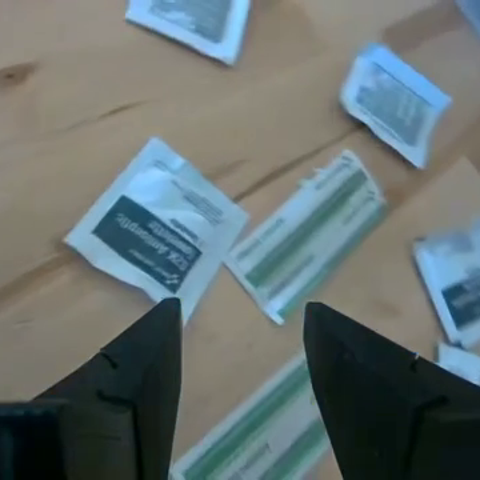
1. Lateral offset direction of the square packet near (470, 291) relative to the TCP: left or right? Reply in plain English.
Looks like right.
2. Tell me whether the jaws would still fall short of the white packet near (156, 232) once pushed 9 cm along their axis. Write 1 for yes and 0 for no.
0
3. Tell me if the tool tip is pointed at the white packet near (156, 232) with no more than 1 cm of miss. Write 1 for yes and 0 for no.
0
